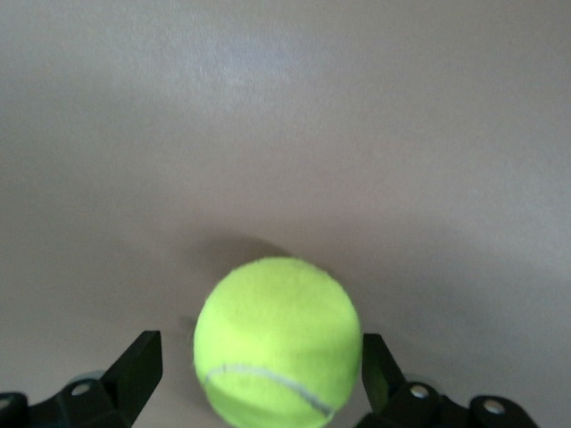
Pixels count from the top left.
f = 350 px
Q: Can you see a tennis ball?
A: yes
